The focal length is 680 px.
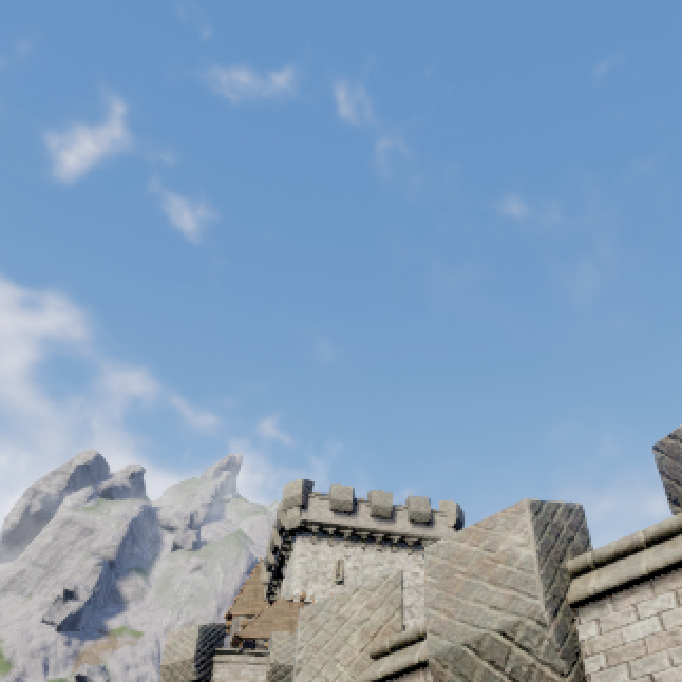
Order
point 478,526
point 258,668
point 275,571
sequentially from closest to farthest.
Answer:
point 478,526, point 258,668, point 275,571

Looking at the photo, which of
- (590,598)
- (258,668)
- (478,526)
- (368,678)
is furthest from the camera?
(258,668)

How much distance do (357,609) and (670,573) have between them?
388 cm

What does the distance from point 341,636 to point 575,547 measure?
297 cm

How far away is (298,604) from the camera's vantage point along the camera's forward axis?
119ft

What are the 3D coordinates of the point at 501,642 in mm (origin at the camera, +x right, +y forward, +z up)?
(1390, 5409, -2695)

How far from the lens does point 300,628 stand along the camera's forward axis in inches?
298

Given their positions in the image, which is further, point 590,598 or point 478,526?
point 478,526

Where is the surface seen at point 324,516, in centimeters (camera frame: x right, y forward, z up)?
(-92, 4088, -1125)

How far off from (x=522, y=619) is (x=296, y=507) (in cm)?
3676

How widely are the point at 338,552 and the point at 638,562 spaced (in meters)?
36.4

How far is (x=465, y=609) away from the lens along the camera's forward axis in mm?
5865

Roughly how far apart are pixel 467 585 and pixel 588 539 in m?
1.54

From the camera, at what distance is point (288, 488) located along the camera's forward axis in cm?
4201

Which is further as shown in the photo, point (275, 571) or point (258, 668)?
point (275, 571)

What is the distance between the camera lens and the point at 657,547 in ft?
17.5

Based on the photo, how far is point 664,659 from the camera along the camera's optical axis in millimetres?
4674

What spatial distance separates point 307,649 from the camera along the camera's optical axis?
736 cm

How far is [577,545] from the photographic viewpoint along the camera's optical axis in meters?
6.30

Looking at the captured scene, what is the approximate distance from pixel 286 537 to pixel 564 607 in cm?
3787

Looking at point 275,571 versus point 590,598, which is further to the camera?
point 275,571

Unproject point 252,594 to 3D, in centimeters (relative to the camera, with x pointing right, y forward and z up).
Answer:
(-658, 5042, -1981)

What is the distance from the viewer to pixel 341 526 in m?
40.6
